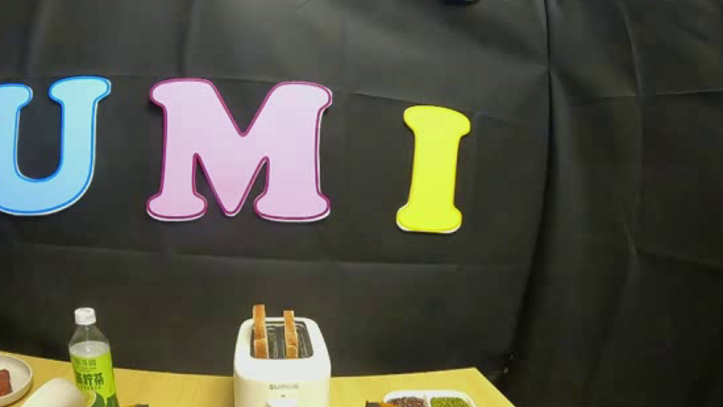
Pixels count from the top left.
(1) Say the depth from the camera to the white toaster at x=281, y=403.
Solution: approx. 44.0cm
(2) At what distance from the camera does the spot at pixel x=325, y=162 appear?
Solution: approx. 82.9cm
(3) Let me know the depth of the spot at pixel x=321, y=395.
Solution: approx. 46.6cm
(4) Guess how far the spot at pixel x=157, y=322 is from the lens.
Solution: approx. 73.4cm
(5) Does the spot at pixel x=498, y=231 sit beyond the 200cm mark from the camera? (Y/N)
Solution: N
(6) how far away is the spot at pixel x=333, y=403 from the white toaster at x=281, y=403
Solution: approx. 24.6cm
